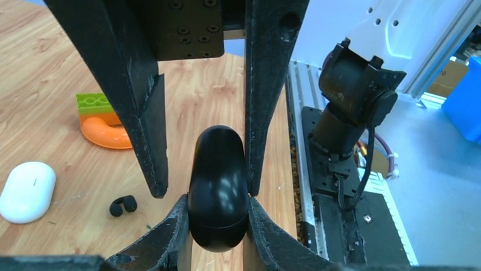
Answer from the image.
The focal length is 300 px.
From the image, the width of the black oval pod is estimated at two centimetres.
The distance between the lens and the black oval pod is eleven centimetres.
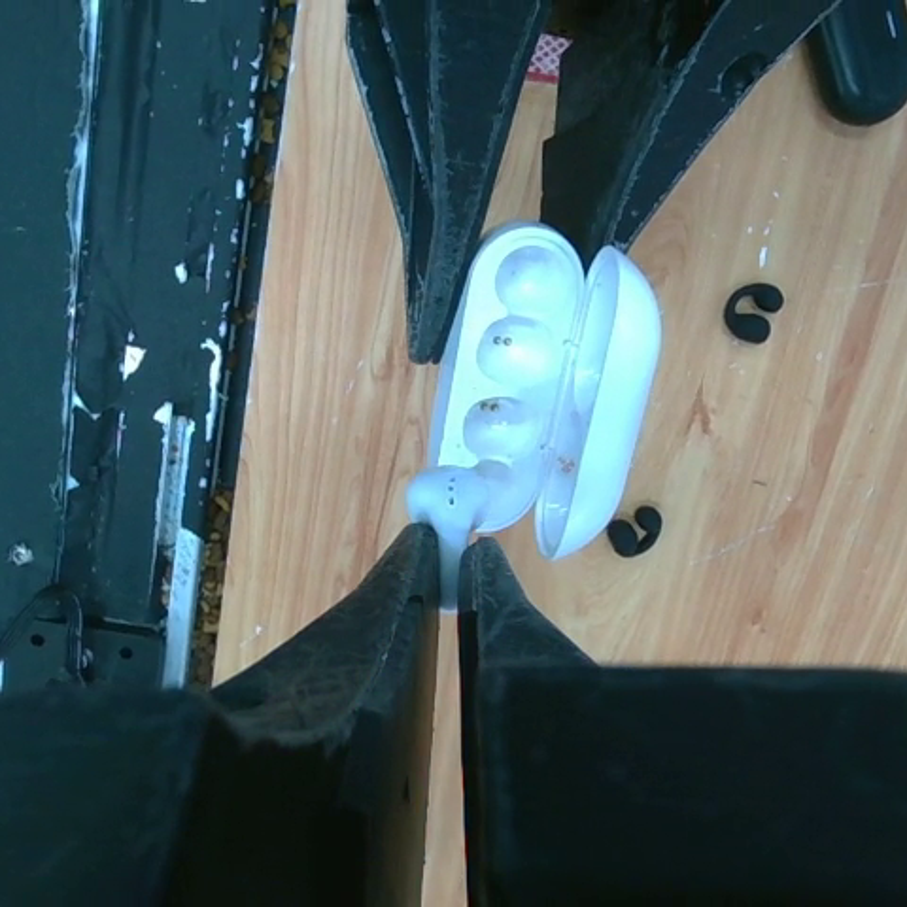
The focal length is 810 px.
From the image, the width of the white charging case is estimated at four centimetres.
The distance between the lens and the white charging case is seventeen centimetres.
